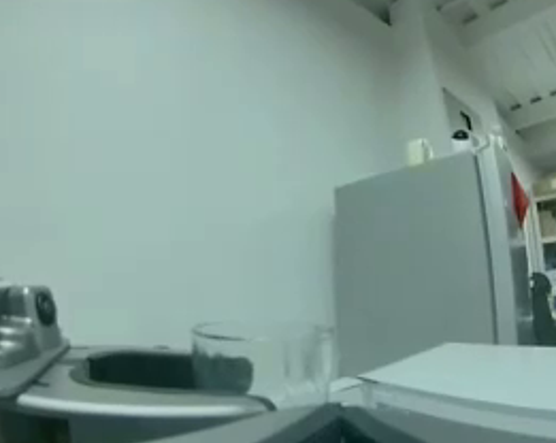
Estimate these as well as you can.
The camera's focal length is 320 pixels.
Question: What is the distance between the camera and the cup near (235, 354)? No need to be exact. Reply in plain English.
Answer: I'd estimate 5 in.

Question: Can you see whether pixel (246, 35) or pixel (369, 79) is farther from the camera? Reply in plain English.
Answer: The more distant is pixel (369, 79).

Question: If I'm looking through this camera, how far away is pixel (395, 167)? No need to be exact. Reply in plain English.
Answer: About 58 in.

Question: Camera-to-pixel (459, 277) range? No need to be exact. Reply in plain English.
Answer: The camera is 29 in from pixel (459, 277).

Question: Which is closer to where the photo was taken from, pixel (71, 318) or pixel (397, 9)? Reply in plain English.
Answer: It's pixel (71, 318).

Question: Estimate the camera's range to pixel (79, 314). No need to be exact. Reply in plain English.
Answer: 29 in.

Question: how far apart the cup near (235, 354) and pixel (395, 167)
No need to be exact. Reply in plain English.
Answer: Estimated: 60 in.

